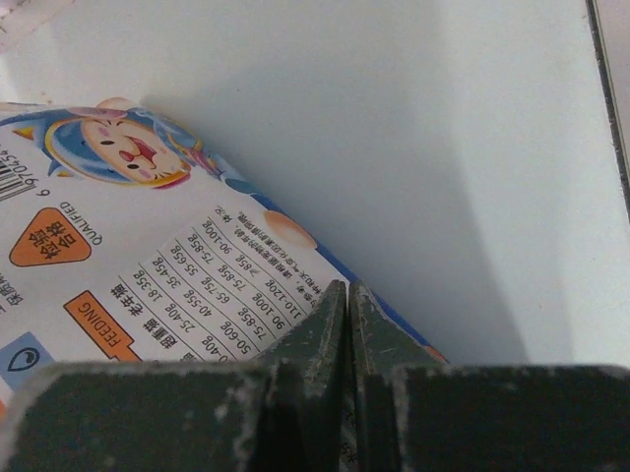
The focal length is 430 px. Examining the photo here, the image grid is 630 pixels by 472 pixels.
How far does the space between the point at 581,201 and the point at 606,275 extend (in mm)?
32

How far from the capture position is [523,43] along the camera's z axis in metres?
0.157

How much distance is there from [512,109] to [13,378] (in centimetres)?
18.1

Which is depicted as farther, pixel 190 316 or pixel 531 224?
pixel 531 224

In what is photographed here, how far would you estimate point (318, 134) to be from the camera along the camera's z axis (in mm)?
204

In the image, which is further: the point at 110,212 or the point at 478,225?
the point at 478,225

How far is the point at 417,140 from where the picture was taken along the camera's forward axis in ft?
0.600

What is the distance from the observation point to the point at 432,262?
191mm

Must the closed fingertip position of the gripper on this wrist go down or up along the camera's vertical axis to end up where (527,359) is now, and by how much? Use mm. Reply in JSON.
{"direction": "down", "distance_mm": 37}

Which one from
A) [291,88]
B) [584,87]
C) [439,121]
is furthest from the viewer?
[291,88]

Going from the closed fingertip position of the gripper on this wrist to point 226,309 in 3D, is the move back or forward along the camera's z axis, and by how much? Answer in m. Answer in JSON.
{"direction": "back", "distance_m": 0.022}

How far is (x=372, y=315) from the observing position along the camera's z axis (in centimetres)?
10.6

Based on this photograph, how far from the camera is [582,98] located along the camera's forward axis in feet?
0.495

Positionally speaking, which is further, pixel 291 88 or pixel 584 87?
pixel 291 88

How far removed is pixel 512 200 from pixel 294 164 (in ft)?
0.340

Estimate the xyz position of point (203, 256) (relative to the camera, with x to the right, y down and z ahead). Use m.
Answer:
(-0.034, 0.006, 0.135)

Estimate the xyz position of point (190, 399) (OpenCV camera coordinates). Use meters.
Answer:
(-0.010, 0.013, 0.033)

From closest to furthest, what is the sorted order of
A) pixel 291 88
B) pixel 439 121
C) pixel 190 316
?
1. pixel 190 316
2. pixel 439 121
3. pixel 291 88

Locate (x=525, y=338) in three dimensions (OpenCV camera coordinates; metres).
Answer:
(0.092, 0.045, 0.179)

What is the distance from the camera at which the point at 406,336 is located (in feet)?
0.301

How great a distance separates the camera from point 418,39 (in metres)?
0.174

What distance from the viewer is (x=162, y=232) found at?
13.6 centimetres

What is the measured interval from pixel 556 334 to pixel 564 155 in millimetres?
75

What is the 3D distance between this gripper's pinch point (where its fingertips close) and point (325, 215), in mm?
69

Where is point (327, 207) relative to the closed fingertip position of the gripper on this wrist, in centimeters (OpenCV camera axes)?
(-0.4, -3.2, 6.2)

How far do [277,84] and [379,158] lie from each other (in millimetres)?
64

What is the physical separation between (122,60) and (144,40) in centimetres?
2.1
